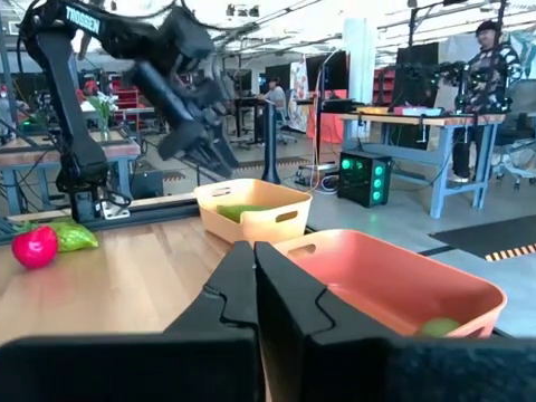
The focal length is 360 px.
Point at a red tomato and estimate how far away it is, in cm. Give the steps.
Position in the image: (34, 246)
Opposite edges: (30, 232), (43, 266)
Span in the image = √((43 − 30)² + (266 − 232)²) = 36 px
True span ≈ 5.8 cm
Distance from the camera = focal length × true span / span in the image = 360 × 5.8 / 36 = 58.0 cm
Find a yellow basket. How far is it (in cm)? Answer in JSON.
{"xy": [275, 225], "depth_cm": 57.4}
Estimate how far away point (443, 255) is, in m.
2.601
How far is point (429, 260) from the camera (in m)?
0.370
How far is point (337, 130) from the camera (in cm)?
478.8
